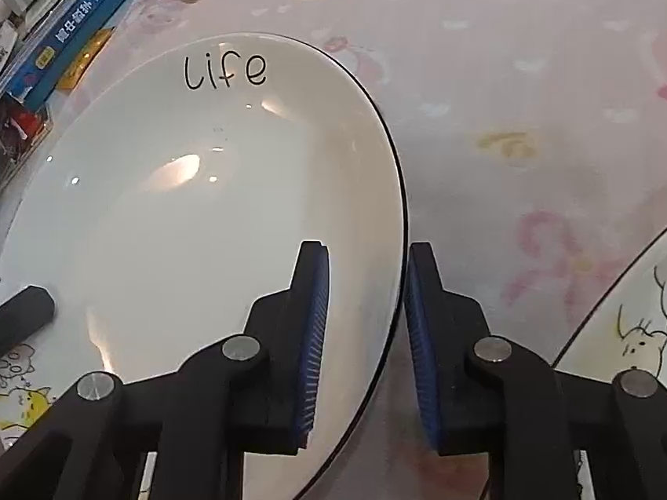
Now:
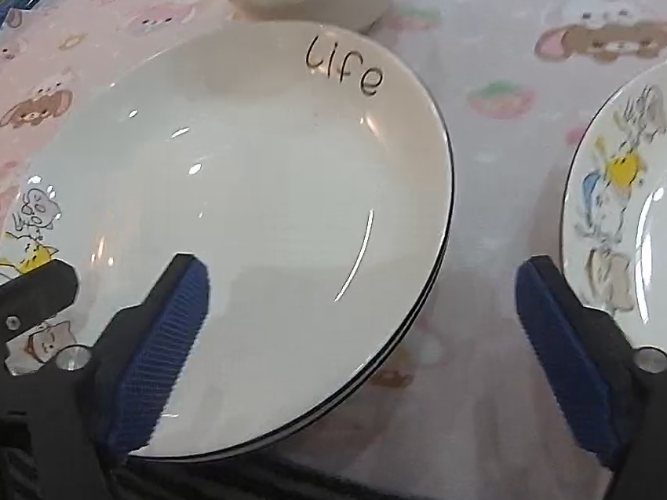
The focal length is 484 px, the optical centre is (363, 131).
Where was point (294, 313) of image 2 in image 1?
out of view
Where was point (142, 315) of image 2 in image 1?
on the gripper
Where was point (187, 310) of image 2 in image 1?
on the gripper
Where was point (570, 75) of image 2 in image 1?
out of view
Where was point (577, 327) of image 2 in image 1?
on the gripper
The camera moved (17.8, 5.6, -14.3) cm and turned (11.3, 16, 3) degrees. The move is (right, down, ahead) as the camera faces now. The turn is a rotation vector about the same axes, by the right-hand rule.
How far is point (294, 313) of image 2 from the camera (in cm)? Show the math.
Same point in image 1: out of view, so can't triangulate
Depth by eye: about 16.3 cm
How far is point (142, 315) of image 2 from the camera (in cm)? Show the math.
Same point in image 1: it moves with the camera, so can't triangulate
Depth by eye: about 8.3 cm
